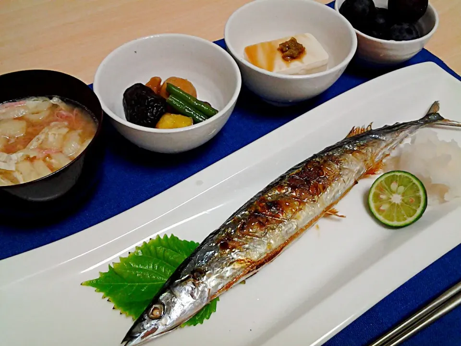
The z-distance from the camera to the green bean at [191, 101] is 43.1 centimetres.
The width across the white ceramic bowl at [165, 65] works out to 12.0 centimetres.
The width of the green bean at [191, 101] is 0.8 centimetres.
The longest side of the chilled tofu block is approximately 6.9 centimetres.
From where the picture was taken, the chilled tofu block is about 45.6 centimetres away.
